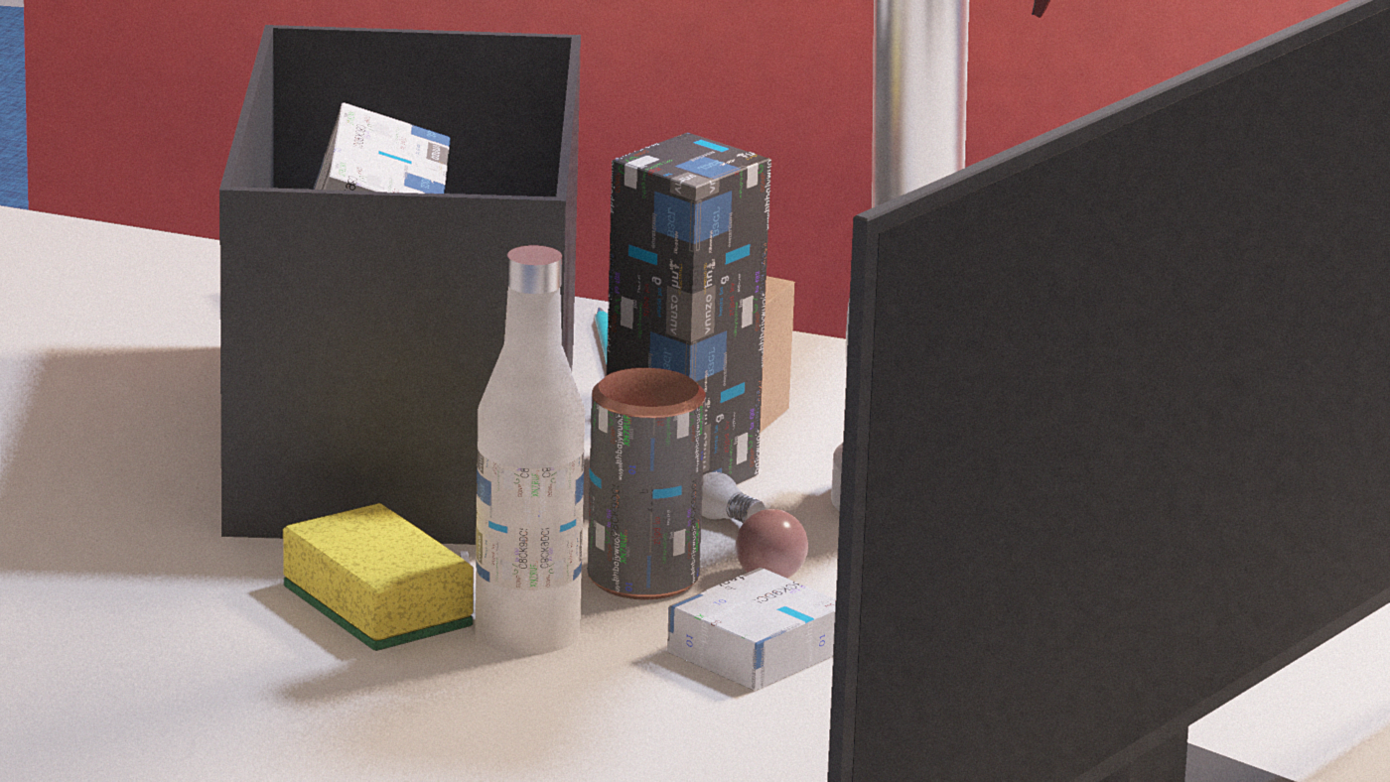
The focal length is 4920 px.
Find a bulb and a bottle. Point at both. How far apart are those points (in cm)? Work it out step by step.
Bulb: pixel (727, 499), depth ≈ 294.9 cm
Bottle: pixel (530, 472), depth ≈ 274.5 cm
Offset in the image plane ≈ 11.3 cm
Depth offset = 294.9 - 274.5 = 20.4 cm
Distance = √(offset in the image plane² + depth offset²) = √(11.3² + 20.4²) = 23.3 cm
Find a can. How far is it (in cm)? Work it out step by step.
Position in the image: (645, 483)
Edge pixels: (643, 599), (649, 369)
Size in the image = √((649 - 643)² + (599 - 369)²) = 230 px
True size ≈ 13.4 cm
Depth = focal length · true size / size in the image = 4920 · 13.4 / 230 = 286.6 cm
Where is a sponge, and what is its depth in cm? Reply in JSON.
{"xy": [378, 577], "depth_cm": 278.8}
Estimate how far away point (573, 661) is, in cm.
278.3
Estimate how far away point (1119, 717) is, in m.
2.499
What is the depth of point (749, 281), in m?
2.968
